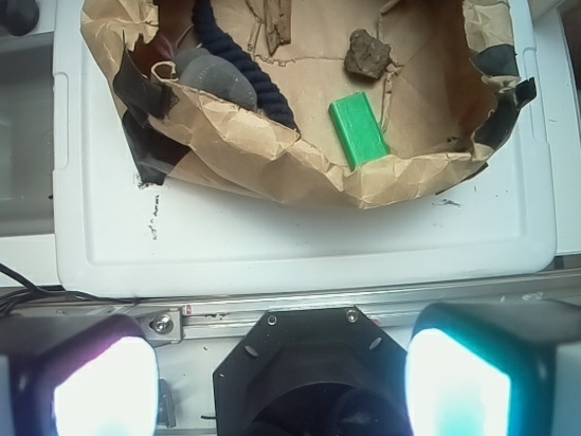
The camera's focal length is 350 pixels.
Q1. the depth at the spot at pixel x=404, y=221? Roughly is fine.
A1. 28 cm.

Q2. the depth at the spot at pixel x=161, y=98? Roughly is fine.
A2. 18 cm.

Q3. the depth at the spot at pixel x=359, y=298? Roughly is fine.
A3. 28 cm.

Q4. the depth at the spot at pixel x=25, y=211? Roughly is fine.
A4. 27 cm.

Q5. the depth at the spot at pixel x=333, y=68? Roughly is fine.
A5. 28 cm.

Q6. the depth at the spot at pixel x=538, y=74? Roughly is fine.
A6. 29 cm.

